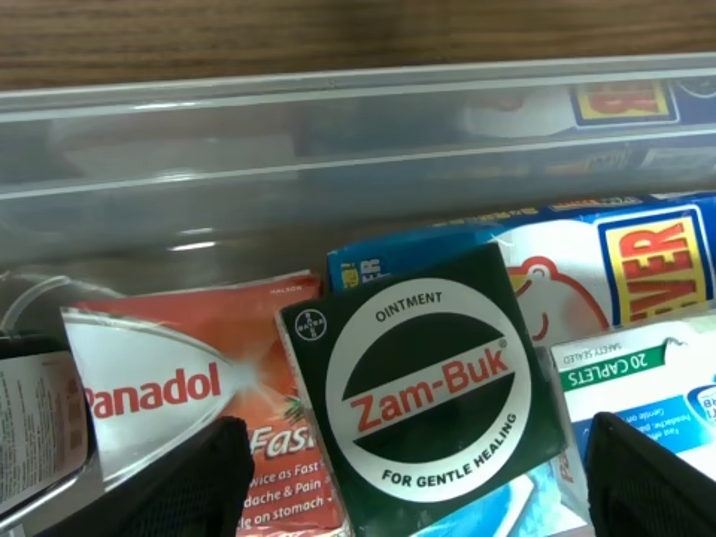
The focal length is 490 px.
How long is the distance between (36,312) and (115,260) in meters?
0.030

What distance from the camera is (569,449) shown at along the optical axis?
12.6 centimetres

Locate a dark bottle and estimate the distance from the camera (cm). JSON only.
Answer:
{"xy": [0, 434], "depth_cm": 11.9}

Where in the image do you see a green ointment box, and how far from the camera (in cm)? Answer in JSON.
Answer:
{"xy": [425, 390], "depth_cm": 12.2}

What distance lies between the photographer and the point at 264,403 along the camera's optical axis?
0.138 metres

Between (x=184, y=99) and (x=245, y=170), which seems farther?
(x=245, y=170)

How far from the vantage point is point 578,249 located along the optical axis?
158 millimetres

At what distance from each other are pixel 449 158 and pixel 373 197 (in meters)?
0.032

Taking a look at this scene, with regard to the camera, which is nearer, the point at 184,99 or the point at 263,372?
the point at 184,99

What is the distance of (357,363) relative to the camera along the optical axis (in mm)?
120

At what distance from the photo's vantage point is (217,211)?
0.149 metres

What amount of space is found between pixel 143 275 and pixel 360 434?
10.4 centimetres

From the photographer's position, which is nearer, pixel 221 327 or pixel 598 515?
pixel 598 515

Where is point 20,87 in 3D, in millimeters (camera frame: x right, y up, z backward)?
(-119, 64, -183)

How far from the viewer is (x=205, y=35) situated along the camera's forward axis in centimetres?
19.0

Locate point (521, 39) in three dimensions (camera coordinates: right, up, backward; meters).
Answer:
(0.070, 0.098, -0.200)

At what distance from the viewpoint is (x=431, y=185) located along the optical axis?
0.149 metres

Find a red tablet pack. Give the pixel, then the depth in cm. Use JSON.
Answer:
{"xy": [181, 394], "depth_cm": 13.4}

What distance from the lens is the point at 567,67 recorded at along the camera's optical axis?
9.4 cm

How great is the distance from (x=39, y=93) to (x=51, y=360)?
0.272 ft
